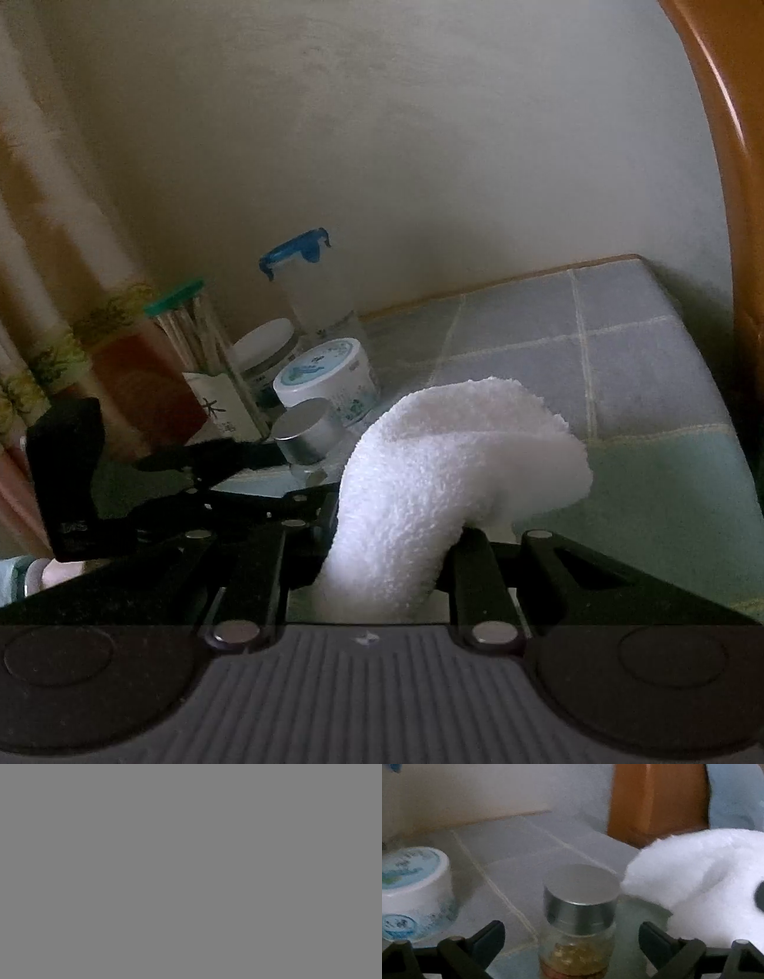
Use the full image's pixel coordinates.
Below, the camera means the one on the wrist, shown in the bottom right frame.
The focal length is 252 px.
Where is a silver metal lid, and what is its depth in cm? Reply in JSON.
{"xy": [579, 925], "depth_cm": 11.4}
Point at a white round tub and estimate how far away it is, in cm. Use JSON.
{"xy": [405, 891], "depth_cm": 16.7}
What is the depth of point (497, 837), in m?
0.42
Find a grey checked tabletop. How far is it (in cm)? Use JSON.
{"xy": [541, 847], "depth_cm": 39.6}
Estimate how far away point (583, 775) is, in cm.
60.2
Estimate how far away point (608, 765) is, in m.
0.64
